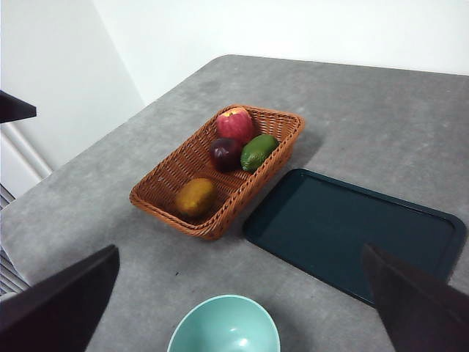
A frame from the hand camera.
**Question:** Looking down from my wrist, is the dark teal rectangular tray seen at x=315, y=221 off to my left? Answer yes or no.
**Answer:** no

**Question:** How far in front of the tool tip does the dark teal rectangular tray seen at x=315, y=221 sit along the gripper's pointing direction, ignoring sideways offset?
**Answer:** 12.8 inches

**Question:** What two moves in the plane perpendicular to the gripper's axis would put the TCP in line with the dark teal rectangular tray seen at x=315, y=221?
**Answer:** right: 4.3 inches, down: 6.6 inches

